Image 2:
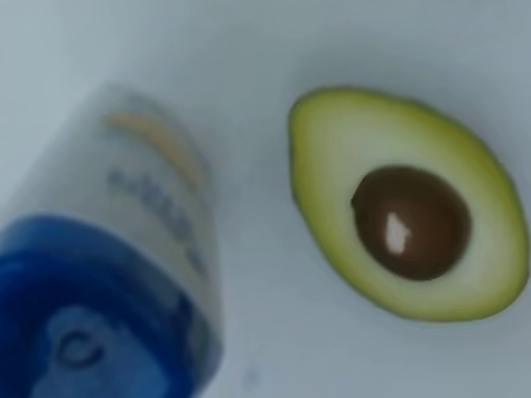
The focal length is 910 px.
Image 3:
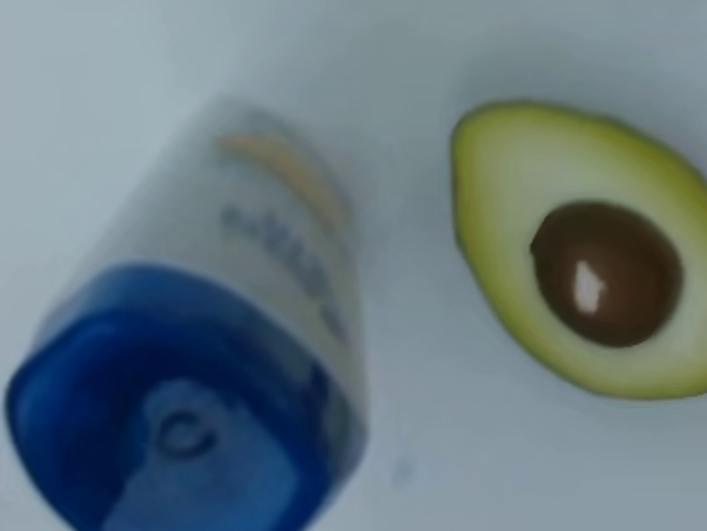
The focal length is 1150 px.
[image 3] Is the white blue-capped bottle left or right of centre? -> left
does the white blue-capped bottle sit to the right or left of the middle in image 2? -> left
